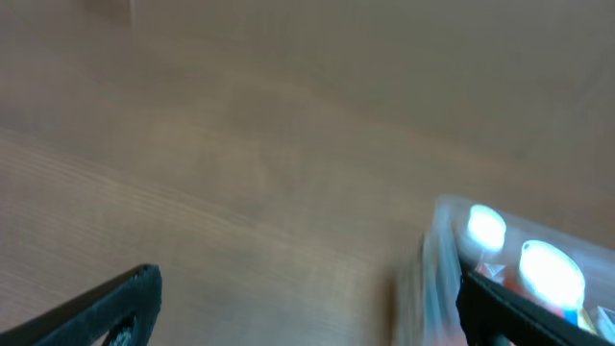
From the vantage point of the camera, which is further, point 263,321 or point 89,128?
point 89,128

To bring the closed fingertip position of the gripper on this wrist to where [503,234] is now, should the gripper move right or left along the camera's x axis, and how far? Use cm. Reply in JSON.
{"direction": "right", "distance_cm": 14.9}

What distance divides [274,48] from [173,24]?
0.20 m

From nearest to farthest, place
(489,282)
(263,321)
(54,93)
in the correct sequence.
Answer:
1. (489,282)
2. (263,321)
3. (54,93)

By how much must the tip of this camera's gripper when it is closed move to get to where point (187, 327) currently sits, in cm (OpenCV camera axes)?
(-8.9, 8.0, 13.5)

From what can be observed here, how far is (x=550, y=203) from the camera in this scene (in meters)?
0.54

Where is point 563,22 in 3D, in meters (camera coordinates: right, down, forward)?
(0.387, -0.231, 0.470)

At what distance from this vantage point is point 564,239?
0.47 meters

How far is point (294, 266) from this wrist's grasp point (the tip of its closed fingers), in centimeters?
20.8

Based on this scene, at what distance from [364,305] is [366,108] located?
0.41 meters

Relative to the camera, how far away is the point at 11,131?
0.32 m

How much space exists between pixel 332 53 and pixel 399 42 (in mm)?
116

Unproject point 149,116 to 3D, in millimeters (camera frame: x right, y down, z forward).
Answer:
(-205, -74, 398)

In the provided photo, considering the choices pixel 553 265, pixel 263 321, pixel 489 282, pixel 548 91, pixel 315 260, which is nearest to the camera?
pixel 489 282

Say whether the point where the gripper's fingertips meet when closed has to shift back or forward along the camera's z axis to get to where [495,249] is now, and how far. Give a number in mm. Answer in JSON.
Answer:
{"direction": "forward", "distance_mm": 134}

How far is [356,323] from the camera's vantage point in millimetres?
272

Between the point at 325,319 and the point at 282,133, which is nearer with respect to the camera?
the point at 325,319

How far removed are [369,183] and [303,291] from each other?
0.20 meters

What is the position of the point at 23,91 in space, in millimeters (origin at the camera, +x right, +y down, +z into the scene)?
(-338, -97, 365)

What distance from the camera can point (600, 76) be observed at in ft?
1.65

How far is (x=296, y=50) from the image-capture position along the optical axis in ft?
1.85

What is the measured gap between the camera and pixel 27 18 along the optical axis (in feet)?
1.61

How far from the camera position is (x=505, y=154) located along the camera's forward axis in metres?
0.61

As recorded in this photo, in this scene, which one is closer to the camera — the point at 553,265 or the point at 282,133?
the point at 553,265

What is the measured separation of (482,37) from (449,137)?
0.19 metres

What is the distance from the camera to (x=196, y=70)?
526mm

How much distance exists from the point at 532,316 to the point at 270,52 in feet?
1.91
